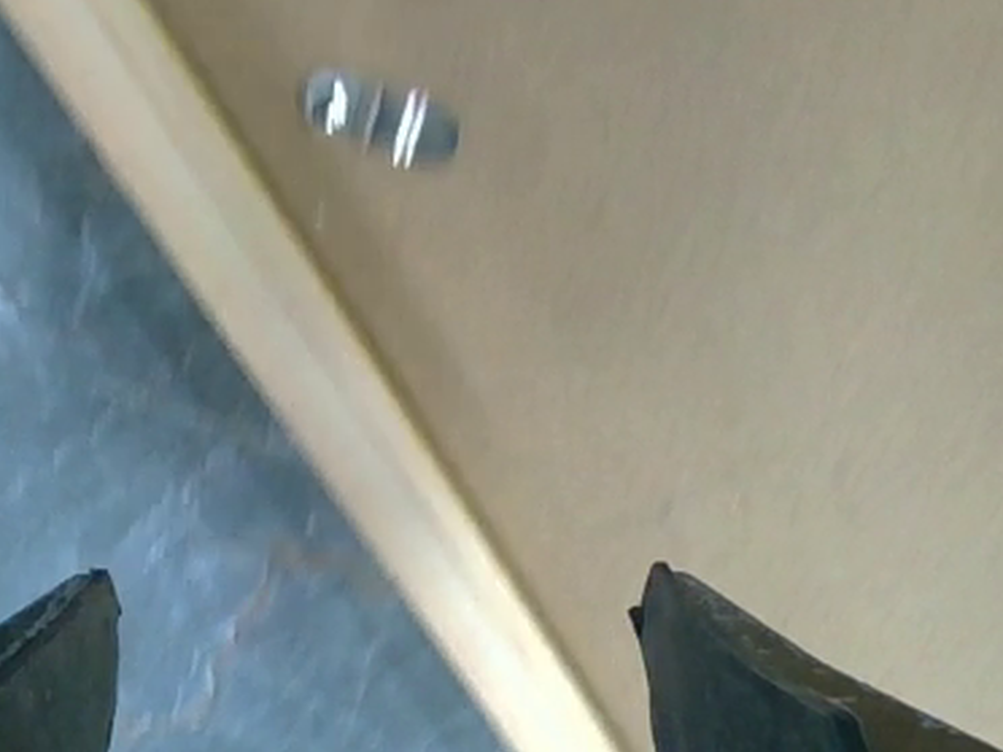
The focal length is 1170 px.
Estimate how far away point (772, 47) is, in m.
0.17
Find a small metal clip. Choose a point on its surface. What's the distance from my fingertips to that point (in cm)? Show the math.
Where the fingertips would meet: pixel (381, 599), depth ≈ 14.9 cm
Small metal clip: pixel (373, 114), depth ≈ 17.3 cm
Forward = object depth − fingertip depth = 17.3 − 14.9 = 2.4 cm
Right of the fingertips ≈ -0.1 cm
Down from the fingertips ≈ -6.9 cm
Distance = √(forward² + right² + down²) = √(2.4² + (-0.1)² + (-6.9)²) = 7.3 cm
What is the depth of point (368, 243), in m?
0.18
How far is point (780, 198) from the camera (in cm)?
18.5
